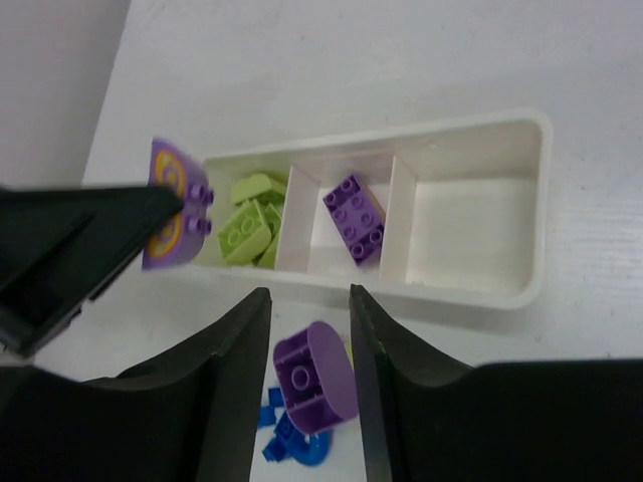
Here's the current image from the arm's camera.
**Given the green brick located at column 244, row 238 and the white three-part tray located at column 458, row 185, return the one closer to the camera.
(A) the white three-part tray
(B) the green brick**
(A)

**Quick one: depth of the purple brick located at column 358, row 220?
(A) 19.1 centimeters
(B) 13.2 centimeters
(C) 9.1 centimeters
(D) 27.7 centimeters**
(D)

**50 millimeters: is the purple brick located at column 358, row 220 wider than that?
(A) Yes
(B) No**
(B)

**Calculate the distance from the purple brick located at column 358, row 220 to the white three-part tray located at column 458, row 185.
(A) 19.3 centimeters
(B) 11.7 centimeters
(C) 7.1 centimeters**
(C)

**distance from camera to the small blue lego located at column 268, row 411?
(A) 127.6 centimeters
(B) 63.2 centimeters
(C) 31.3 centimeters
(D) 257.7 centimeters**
(C)

